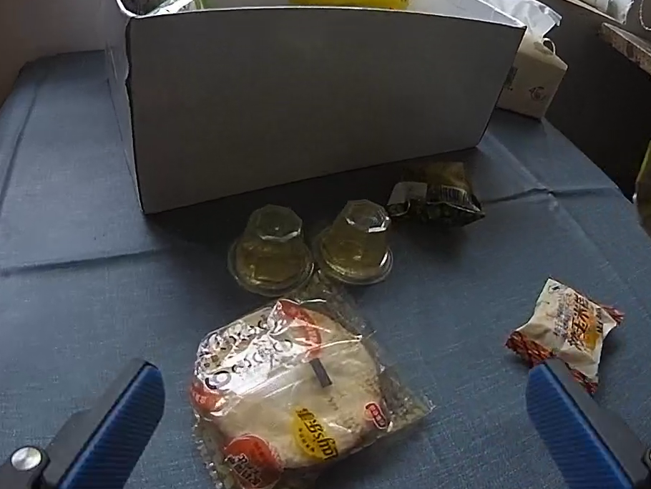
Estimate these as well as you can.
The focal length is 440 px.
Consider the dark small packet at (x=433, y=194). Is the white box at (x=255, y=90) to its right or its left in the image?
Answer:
Left.
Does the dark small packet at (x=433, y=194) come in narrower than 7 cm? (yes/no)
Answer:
Yes.
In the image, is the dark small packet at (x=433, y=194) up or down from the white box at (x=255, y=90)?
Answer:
Down.
